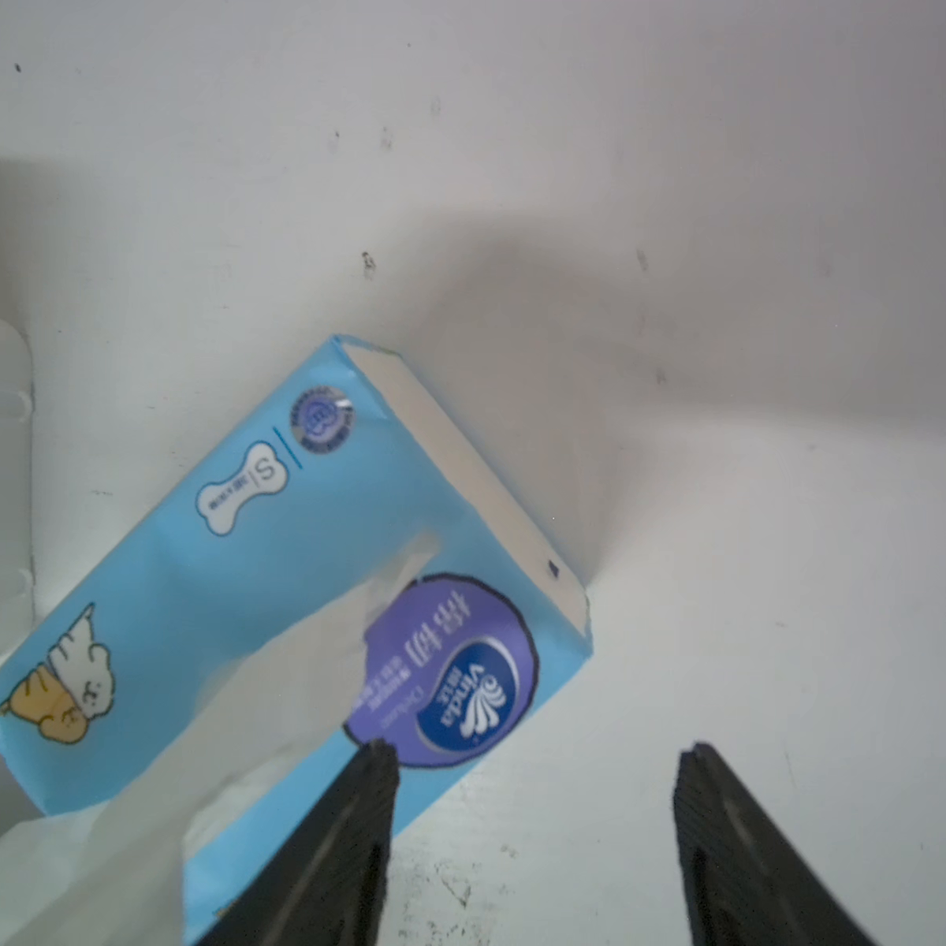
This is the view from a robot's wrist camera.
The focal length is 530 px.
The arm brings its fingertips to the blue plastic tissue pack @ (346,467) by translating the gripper four centimetres to the left, three centimetres up and four centimetres forward.
